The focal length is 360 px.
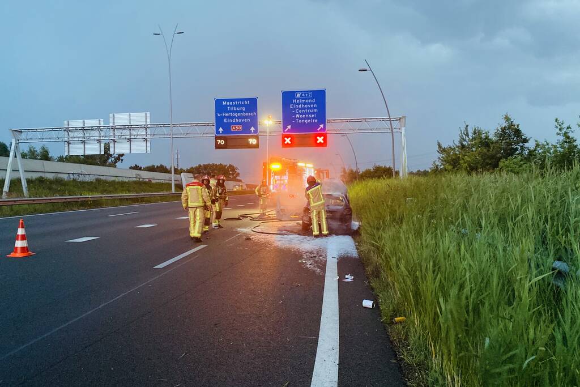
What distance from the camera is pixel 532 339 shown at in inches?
80.9

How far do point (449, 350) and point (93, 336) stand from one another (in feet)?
10.7

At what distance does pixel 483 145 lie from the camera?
26.5 m

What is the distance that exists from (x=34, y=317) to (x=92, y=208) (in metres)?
19.7

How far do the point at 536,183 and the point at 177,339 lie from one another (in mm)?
5246

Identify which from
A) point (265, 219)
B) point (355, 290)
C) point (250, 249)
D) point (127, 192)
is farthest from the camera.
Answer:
point (127, 192)

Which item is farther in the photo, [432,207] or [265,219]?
[265,219]

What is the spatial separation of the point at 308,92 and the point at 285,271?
20.3m

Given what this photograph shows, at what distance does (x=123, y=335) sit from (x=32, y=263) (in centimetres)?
463

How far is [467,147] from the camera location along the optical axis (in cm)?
2928

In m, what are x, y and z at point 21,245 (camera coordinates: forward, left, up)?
(7.75, 5.74, -1.12)

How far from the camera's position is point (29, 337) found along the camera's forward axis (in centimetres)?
357

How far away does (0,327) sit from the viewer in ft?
12.7

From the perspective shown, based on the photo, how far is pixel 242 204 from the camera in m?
26.5

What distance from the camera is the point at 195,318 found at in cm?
403

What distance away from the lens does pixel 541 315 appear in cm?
245

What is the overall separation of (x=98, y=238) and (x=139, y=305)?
6459 mm

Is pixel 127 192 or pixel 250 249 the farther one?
pixel 127 192

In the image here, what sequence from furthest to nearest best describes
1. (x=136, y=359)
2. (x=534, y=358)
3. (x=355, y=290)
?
(x=355, y=290), (x=136, y=359), (x=534, y=358)

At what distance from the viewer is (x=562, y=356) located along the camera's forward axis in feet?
6.10

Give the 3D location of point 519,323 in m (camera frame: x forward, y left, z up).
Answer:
(2.10, -1.33, -0.75)

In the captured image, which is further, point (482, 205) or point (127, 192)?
point (127, 192)

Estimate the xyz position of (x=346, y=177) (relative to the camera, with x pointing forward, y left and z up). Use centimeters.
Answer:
(6362, -1000, 279)
